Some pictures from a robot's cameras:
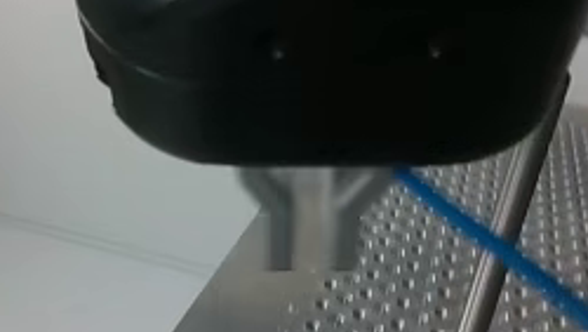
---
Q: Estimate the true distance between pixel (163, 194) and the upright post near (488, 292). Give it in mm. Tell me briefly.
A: Roughly 1224mm in a straight line.
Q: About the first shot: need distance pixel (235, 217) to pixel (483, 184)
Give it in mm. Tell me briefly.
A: Approximately 936mm.
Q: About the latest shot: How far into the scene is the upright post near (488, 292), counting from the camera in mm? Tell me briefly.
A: About 281mm.
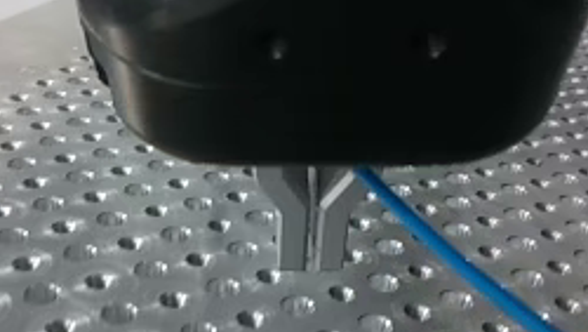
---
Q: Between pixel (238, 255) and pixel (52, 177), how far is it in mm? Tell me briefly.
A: Around 69mm, point to point.
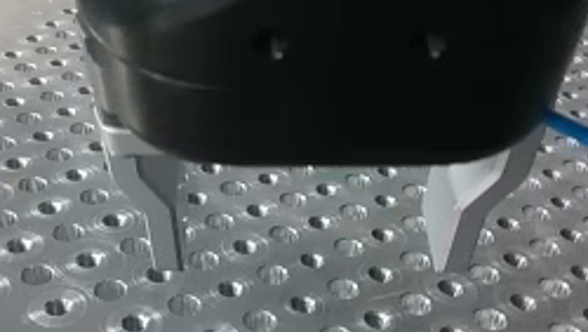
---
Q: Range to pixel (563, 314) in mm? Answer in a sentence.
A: It's 201mm away.
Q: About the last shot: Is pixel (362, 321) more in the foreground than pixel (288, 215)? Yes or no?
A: Yes
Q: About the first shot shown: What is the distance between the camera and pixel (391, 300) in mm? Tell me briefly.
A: Looks like 383mm.
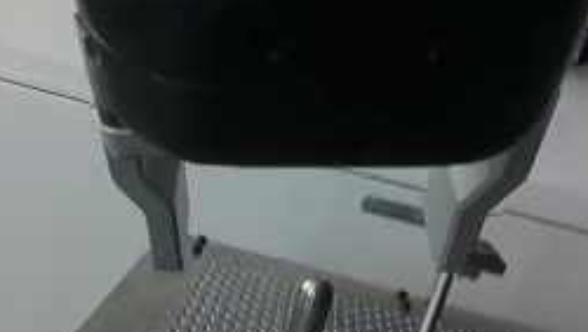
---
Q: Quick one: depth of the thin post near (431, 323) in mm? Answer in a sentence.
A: I'd say 575mm.
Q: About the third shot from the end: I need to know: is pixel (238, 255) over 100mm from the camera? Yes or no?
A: Yes
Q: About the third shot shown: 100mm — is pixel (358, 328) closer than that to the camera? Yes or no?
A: No
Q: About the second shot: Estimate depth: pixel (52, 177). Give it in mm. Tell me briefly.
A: Somewhere near 223mm.
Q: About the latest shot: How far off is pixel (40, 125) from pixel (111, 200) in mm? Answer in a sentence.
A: I get 169mm.
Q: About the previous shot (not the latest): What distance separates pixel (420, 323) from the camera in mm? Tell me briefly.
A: Depth: 189mm.
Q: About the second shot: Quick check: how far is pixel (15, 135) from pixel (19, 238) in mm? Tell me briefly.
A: About 67mm, straight-line.
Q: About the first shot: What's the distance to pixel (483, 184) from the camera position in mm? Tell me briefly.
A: Roughly 529mm.
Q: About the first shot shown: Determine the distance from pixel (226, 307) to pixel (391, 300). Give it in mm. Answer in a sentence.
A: It's about 90mm.
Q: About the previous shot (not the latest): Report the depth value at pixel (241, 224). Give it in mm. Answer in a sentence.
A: Its depth is about 217mm.
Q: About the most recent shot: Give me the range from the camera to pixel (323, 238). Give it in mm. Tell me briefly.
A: Looks like 1197mm.
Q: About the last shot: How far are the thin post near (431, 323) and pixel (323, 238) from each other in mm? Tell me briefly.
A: Around 626mm.
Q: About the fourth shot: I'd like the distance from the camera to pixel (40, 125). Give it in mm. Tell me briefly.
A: About 1180mm from the camera.
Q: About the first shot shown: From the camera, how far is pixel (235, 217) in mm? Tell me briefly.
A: Maybe 1426mm.
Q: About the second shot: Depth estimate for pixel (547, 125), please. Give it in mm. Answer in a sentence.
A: It's 330mm away.
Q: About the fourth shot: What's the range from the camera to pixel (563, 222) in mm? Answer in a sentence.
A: Pixel (563, 222) sits about 1167mm away.
